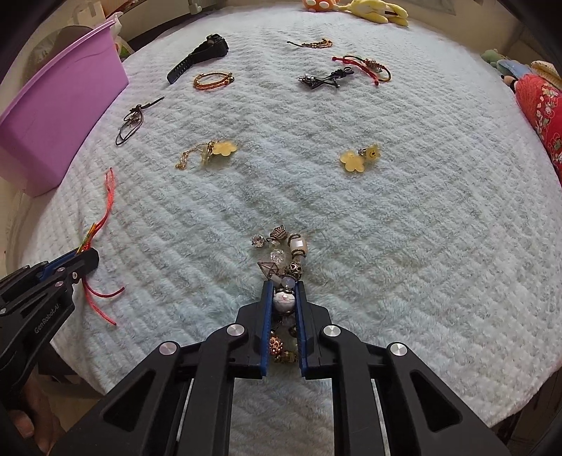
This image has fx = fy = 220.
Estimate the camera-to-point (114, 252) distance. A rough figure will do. 142 mm
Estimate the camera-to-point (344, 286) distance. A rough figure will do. 123 mm
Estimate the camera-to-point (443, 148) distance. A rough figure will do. 156 mm
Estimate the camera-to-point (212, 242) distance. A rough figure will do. 138 mm
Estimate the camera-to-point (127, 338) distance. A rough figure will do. 117 mm
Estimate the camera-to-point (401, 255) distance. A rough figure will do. 125 mm
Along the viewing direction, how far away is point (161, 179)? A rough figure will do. 164 mm
